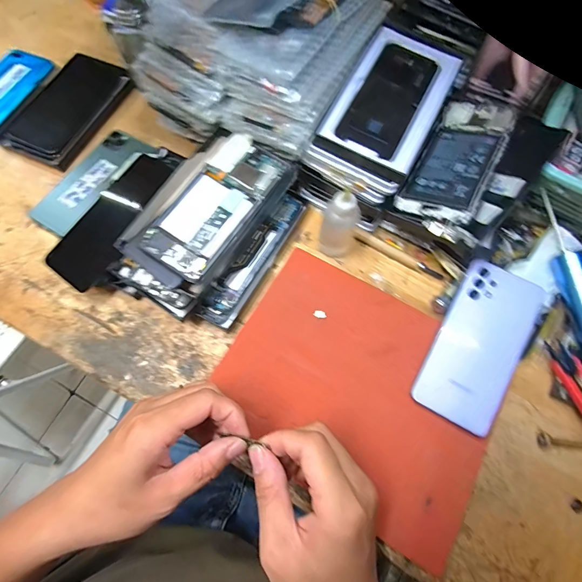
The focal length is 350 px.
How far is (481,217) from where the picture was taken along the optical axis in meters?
0.326

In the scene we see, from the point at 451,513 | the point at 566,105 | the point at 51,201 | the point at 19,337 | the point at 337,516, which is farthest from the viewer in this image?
the point at 19,337

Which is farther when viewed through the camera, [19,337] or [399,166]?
[19,337]

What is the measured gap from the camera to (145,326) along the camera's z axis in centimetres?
36.7

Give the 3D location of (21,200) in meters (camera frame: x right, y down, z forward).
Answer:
(-0.324, -0.109, 0.420)

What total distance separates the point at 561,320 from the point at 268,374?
11.61 inches

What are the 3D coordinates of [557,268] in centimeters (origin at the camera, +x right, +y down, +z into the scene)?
(26.5, -2.2, 34.7)

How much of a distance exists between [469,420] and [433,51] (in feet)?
1.244

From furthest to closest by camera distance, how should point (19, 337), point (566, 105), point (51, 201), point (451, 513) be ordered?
1. point (19, 337)
2. point (51, 201)
3. point (566, 105)
4. point (451, 513)

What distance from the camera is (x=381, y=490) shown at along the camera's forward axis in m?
0.307

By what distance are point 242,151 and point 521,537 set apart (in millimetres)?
436

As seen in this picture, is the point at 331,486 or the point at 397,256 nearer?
the point at 331,486

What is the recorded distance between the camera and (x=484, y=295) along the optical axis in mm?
343

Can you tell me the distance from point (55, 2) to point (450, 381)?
2.498 feet

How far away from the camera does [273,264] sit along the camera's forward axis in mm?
385

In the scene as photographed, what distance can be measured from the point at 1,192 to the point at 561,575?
27.11 inches

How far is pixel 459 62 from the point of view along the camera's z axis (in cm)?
36.5

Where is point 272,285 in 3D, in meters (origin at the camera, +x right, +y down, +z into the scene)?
(-0.020, -0.006, 0.377)

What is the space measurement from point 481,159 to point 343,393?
26.3 centimetres

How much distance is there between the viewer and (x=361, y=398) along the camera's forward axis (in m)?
0.332

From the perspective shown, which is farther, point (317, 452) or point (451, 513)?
point (451, 513)

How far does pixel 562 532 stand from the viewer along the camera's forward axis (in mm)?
297

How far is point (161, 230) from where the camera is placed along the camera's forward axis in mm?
333
